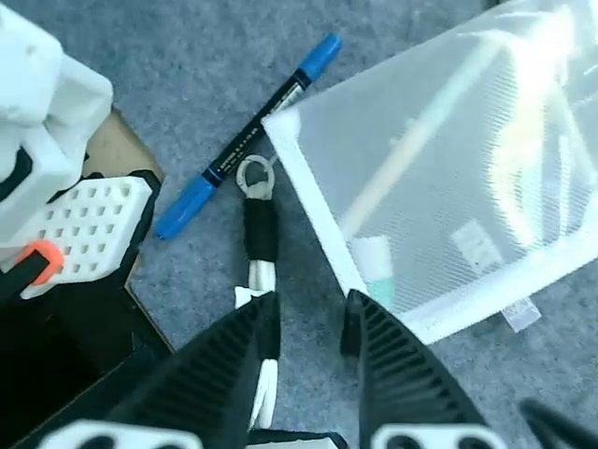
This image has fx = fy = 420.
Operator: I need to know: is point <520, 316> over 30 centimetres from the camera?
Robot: no
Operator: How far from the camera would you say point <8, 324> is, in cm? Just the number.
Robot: 23.4
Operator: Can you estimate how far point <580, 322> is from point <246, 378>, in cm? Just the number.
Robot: 20.4
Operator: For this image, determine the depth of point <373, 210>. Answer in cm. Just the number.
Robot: 20.7
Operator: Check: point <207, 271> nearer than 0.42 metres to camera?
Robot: yes
